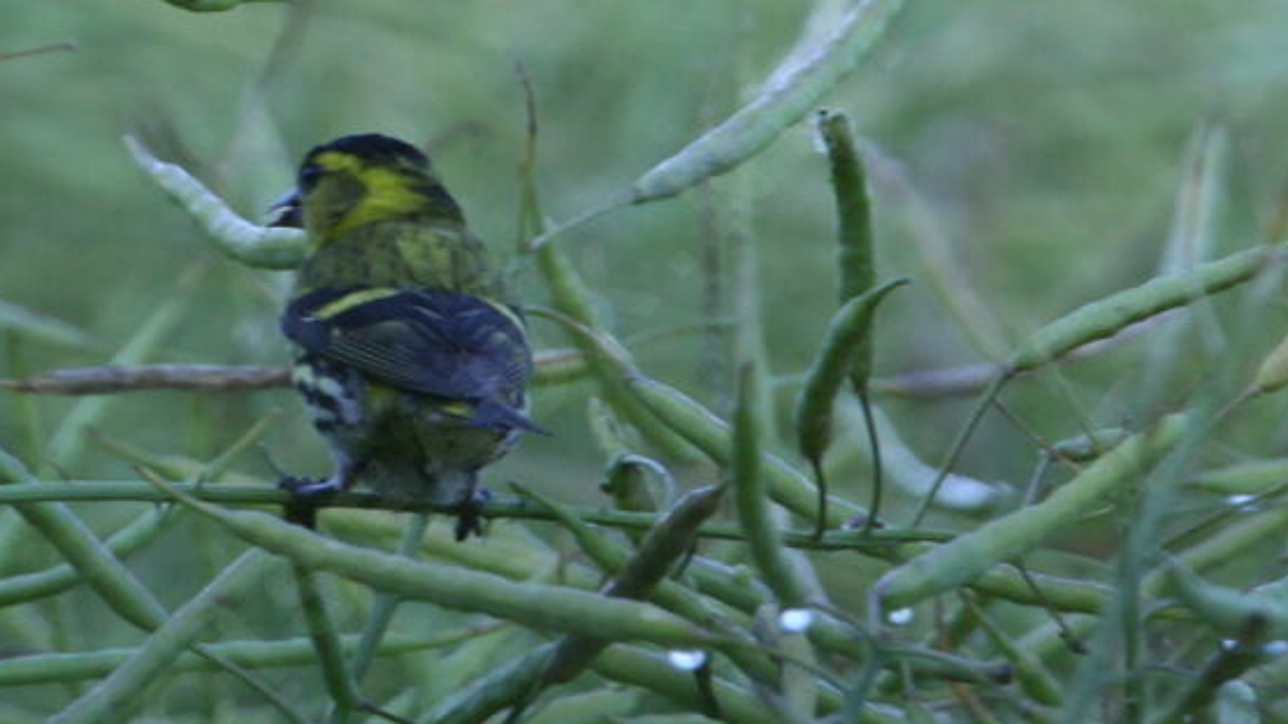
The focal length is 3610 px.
the small bird near (400, 330) camera depth	742 mm
the spot at pixel (486, 353)–the small bird near (400, 330) distance	29 mm
lens-to-spot at pixel (486, 353) distance	720 mm
